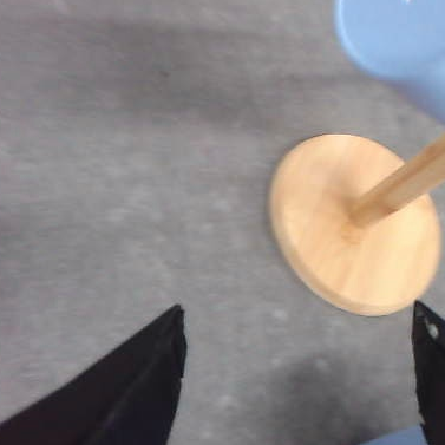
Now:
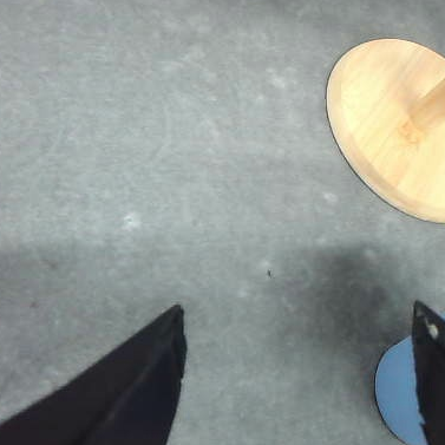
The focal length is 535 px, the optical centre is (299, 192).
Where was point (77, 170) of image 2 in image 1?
[40, 349]
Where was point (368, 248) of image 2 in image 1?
[319, 358]
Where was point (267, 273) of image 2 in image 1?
[227, 407]
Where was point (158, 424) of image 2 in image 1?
on the gripper
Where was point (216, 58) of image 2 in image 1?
[161, 194]
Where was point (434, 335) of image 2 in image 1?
on the gripper
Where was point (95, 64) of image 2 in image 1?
[44, 232]
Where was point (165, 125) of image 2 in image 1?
[119, 279]
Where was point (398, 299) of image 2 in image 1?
[349, 403]
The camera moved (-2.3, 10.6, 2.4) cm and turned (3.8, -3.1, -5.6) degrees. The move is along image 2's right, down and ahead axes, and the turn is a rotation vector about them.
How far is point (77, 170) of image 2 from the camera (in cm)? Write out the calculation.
Match in image 1: (40, 349)
Lens distortion: small
Corrected for the turn = (40, 349) rotated by (-3.8, 3.1, 5.6) degrees = (54, 359)
Parallax in y = 359 − 170 = 189 px
Pixels from centre = 359 − 192 = 167 px
Depth = (focal length × move down − pixels from centre × move ahead) / parallax = (535 × 10.6 − 167 × 2.4) / 189 = (5671 − 400.8) / 189 = 5270.2 / 189 = 27.9 cm
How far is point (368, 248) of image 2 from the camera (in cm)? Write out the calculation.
Match in image 1: (319, 358)
Lens distortion: small
Corrected for the turn = (319, 358) rotated by (-3.8, 3.1, 5.6) degrees = (330, 401)
Parallax in y = 401 − 248 = 153 px
Pixels from centre = 401 − 192 = 209 px
Depth = (focal length × move down − pixels from centre × move ahead) / parallax = (535 × 10.6 − 209 × 2.4) / 153 = (5671 − 501.6) / 153 = 5169.4 / 153 = 33.8 cm
